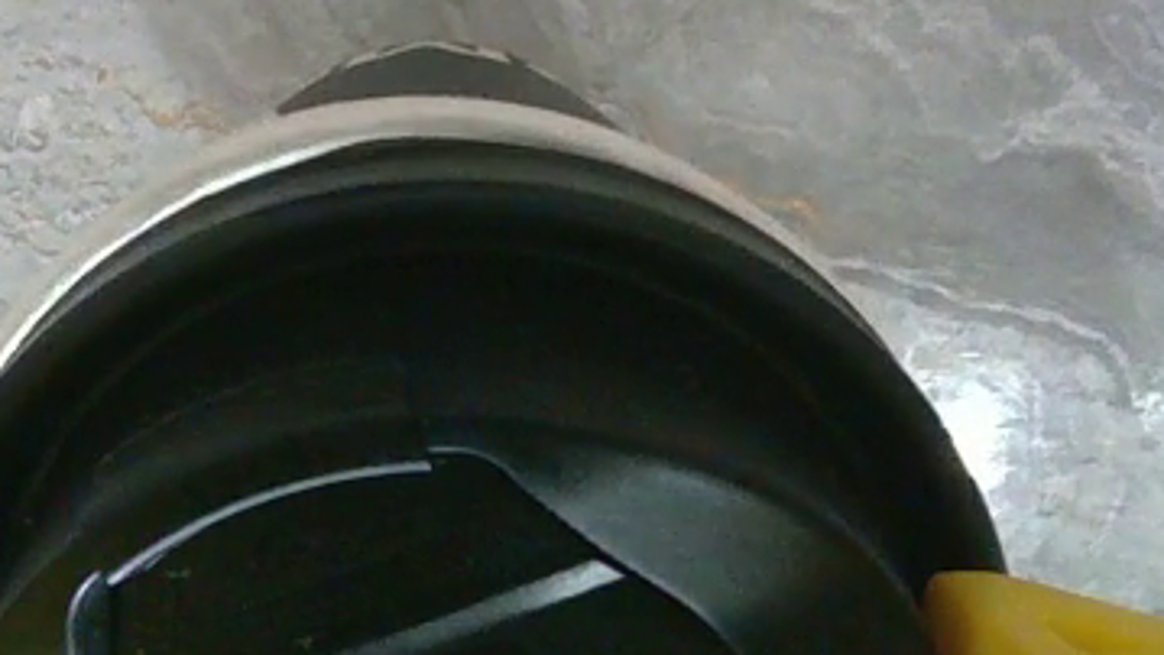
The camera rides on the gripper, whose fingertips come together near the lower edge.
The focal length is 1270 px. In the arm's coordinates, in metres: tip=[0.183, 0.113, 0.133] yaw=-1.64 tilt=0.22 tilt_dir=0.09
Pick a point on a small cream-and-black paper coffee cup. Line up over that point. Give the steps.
Small cream-and-black paper coffee cup: at (432, 368)
Spot straight below the gripper: (449, 649)
Gap right in the image: about -0.001 m
Gap up in the image: about 0.025 m
Image right, in the arm's axes = (cos(yaw), sin(yaw)) = (cos(-1.64), sin(-1.64)) = (-0.069, -0.998)
Image up, in the arm's axes = (-sin(yaw), cos(yaw)) = (0.998, -0.069)
Move = gap right * image right + gap up * image up = -0.001 * (-0.069, -0.998) + 0.025 * (0.998, -0.069) = (0.025, -0.001) m
Target = tip + move = (0.183, 0.113) + (0.025, -0.001) = (0.208, 0.112) m
Length of the move = sqrt(0.025^2 + (-0.001)^2) = 0.025 m
Lined up before the move (within 0.02 m)? 0.025 >= 0.02, so no
